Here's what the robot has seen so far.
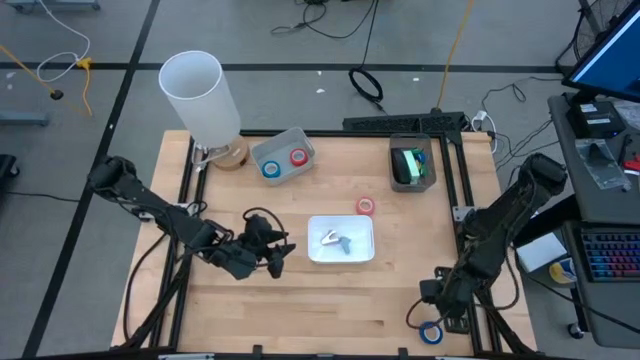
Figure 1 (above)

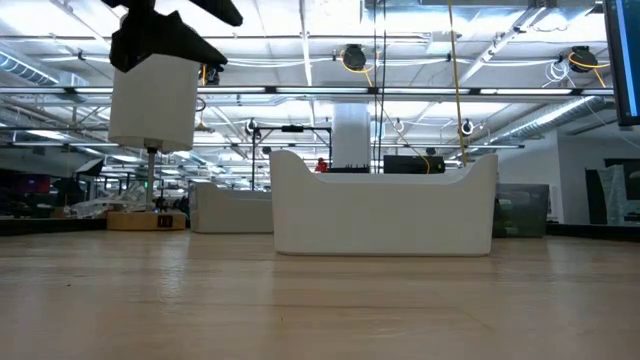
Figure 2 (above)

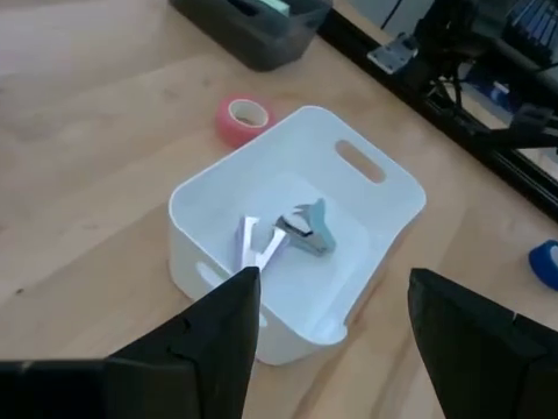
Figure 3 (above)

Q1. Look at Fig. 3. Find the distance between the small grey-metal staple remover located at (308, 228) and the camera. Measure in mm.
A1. 336 mm

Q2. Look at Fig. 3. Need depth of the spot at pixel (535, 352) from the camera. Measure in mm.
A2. 58 mm

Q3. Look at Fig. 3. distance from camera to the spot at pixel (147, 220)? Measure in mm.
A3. 311 mm

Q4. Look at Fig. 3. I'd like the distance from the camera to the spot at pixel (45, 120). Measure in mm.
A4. 335 mm

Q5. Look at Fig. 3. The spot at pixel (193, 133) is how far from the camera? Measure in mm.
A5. 388 mm

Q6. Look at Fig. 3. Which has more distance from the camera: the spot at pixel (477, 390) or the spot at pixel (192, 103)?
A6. the spot at pixel (192, 103)

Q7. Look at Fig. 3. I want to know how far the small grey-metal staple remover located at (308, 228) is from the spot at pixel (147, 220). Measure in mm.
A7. 136 mm

